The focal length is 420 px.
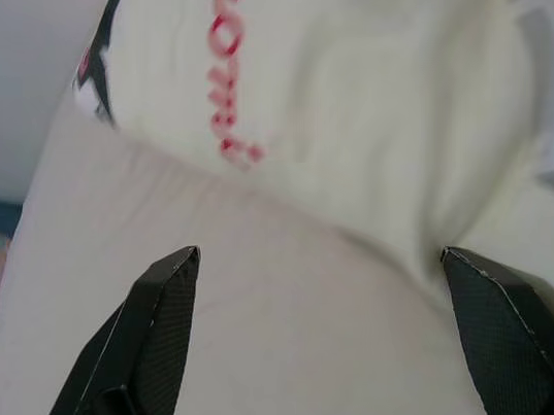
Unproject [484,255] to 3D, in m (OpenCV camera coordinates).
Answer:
(0.050, 0.012, 0.100)

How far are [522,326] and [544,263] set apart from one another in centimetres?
2.2

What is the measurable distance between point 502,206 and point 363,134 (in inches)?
1.50

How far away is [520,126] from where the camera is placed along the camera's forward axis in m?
0.087

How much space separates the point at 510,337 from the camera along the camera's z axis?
3.08 inches

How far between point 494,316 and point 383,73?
0.060 metres

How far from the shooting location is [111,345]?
2.91 inches

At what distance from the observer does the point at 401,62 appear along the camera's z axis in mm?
95

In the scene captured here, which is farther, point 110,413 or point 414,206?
point 414,206

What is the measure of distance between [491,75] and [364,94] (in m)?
0.029

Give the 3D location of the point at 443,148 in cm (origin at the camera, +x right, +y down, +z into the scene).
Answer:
(4.6, -1.6, 11.5)

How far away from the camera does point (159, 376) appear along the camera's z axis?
7.9 centimetres

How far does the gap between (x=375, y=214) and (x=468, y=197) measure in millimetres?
28

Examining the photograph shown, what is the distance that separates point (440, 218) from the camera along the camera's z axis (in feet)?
0.356

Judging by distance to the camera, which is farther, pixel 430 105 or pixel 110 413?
pixel 430 105

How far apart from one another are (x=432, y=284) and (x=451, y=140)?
0.128ft

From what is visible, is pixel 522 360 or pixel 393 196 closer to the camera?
pixel 522 360

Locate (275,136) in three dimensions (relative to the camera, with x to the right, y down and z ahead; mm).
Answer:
(0, -22, 129)

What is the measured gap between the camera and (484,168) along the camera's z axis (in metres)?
0.113

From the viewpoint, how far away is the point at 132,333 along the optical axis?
0.075 metres

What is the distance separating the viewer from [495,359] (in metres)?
0.084
